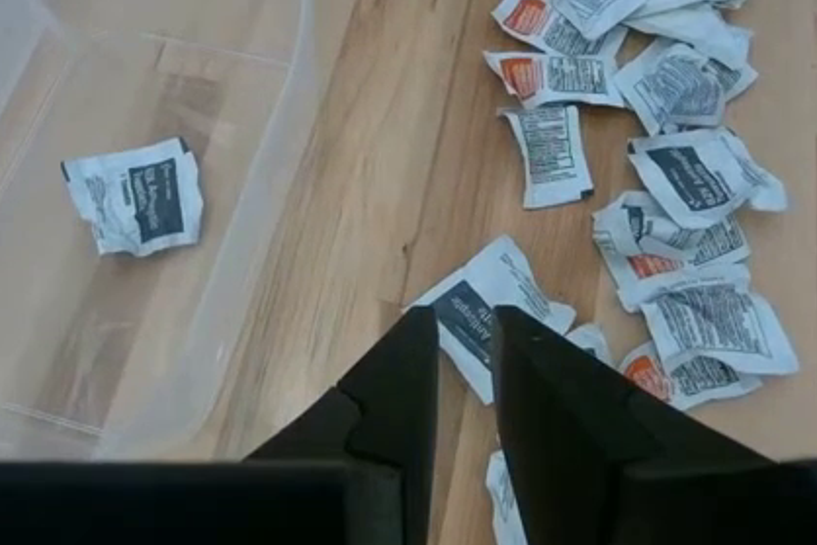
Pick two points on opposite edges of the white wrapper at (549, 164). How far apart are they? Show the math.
True size: about 4.4 cm
Edge pixels: (538, 108), (558, 204)
Size in pixels = sqrt((558 - 538)^2 + (204 - 108)^2) = 98 px
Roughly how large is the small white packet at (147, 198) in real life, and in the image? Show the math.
True size: about 4.9 cm
Edge pixels: (79, 214), (198, 188)
Size in pixels = sqrt((198 - 79)^2 + (214 - 188)^2) = 122 px
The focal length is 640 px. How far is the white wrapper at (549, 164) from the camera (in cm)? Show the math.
Distance = focal length * true size / size in pixels = 640 * 4.4 / 98 = 28.7 cm
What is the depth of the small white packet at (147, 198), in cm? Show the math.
Distance = focal length * true size / size in pixels = 640 * 4.9 / 122 = 25.7 cm
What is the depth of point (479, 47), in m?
0.298
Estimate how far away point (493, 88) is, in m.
0.290
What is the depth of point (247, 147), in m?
0.280
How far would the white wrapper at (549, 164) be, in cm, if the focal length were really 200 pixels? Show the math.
Distance = focal length * true size / size in pixels = 200 * 4.4 / 98 = 9.0 cm
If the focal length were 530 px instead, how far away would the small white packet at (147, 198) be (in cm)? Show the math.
Distance = focal length * true size / size in pixels = 530 * 4.9 / 122 = 21.3 cm
